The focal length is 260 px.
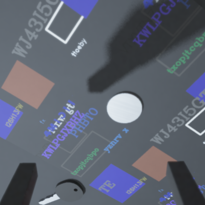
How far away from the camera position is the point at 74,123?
205mm

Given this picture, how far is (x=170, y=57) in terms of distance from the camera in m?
0.174

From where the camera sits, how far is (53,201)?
0.261 m

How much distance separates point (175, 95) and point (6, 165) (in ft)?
0.548

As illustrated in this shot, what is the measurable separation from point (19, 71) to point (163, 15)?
0.104m

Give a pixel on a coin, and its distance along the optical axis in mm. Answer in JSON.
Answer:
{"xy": [124, 107], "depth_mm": 193}

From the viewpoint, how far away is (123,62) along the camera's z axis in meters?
0.177

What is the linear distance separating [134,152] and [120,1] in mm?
119

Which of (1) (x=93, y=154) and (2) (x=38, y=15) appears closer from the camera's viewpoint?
(2) (x=38, y=15)

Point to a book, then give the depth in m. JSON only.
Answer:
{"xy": [90, 59], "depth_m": 0.177}

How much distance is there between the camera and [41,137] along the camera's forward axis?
8.41 inches

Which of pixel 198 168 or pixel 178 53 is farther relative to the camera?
pixel 198 168

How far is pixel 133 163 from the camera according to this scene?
223mm

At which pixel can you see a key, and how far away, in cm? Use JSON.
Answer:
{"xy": [65, 192], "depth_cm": 25.3}

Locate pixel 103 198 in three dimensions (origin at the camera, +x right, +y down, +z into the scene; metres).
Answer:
(0.001, 0.095, 0.260)

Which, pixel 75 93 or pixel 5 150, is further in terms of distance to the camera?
pixel 5 150

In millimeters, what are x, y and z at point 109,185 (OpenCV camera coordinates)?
(6, 75, 237)

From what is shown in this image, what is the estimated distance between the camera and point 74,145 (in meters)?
0.216

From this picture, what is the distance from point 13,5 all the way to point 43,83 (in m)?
0.055

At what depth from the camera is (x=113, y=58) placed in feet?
0.579
